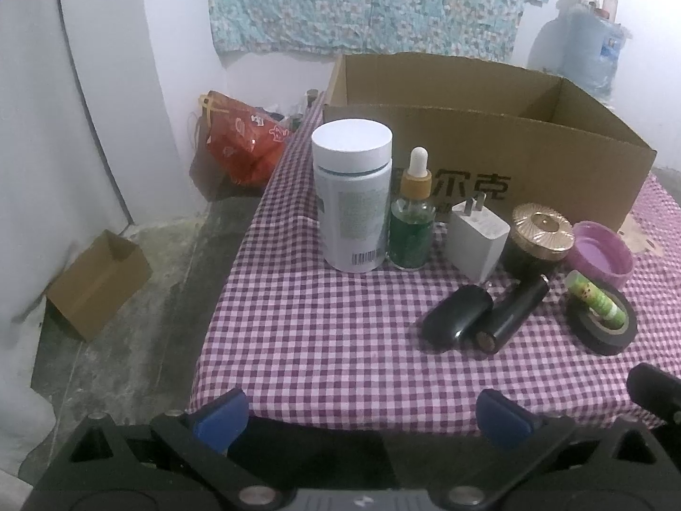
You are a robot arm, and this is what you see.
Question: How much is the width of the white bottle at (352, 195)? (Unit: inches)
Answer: ~1.9 in

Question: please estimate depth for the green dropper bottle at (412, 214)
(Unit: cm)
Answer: ~24.2 cm

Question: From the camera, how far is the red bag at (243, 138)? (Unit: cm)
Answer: ~92.6 cm

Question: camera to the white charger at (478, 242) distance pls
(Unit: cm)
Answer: ~25.1 cm

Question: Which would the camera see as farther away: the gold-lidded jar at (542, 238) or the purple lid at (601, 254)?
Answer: The purple lid

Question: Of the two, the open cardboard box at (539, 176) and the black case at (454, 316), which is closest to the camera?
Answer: The black case

